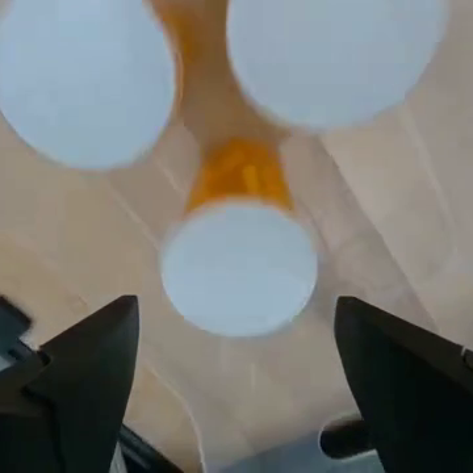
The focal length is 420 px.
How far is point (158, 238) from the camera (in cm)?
20.1
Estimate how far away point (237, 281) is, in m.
0.118
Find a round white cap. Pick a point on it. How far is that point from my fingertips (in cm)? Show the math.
Where the fingertips would meet: pixel (244, 310), depth ≈ 10.9 cm
Round white cap: pixel (329, 57), depth ≈ 8.8 cm
Ahead = object depth - fingertip depth = 8.8 - 10.9 = -2.1 cm
Right of the fingertips ≈ 1.6 cm
Down from the fingertips ≈ -5.7 cm
Straight-line distance = sqrt(ahead^2 + right^2 + down^2) = sqrt((-2.1)^2 + 1.6^2 + (-5.7)^2) = 6.3 cm
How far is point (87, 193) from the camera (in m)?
0.192
